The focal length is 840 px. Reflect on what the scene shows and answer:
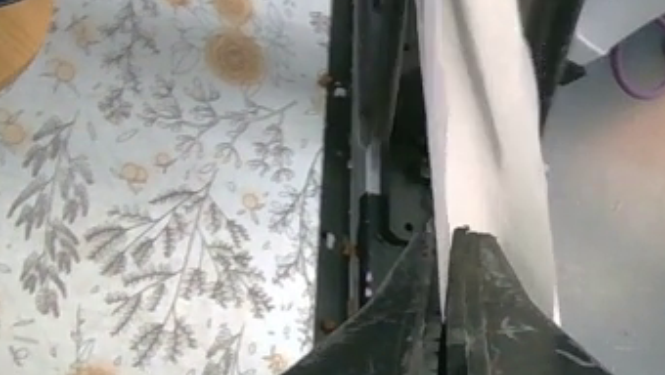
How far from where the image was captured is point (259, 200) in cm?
51.4

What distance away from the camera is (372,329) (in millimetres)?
96

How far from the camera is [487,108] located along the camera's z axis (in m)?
0.13

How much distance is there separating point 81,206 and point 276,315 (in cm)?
12.0

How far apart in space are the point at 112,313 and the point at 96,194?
6.4cm

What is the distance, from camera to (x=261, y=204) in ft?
1.69

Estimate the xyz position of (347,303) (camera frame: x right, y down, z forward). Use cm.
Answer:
(1.1, 7.1, 52.8)

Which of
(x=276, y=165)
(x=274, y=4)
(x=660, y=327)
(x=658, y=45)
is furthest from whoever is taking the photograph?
(x=658, y=45)

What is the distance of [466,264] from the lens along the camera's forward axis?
119mm

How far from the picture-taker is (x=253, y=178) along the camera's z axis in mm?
518

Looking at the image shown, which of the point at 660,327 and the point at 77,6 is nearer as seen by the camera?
the point at 77,6

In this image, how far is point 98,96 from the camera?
0.49 metres

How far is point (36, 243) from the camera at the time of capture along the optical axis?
446mm

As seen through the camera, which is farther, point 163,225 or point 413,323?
point 163,225

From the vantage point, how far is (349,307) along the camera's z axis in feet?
1.74

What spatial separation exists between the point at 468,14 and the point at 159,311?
358mm

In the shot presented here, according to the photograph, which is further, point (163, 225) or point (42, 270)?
point (163, 225)

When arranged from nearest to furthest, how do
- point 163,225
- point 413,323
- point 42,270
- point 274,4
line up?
point 413,323
point 42,270
point 163,225
point 274,4

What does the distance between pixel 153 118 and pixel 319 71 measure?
124 millimetres

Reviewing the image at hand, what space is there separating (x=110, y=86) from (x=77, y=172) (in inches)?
2.25

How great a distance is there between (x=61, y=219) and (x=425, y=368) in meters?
0.40

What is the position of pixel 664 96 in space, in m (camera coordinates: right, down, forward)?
(0.316, -0.086, 0.763)

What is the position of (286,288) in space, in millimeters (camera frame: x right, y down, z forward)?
(-24, 58, 500)
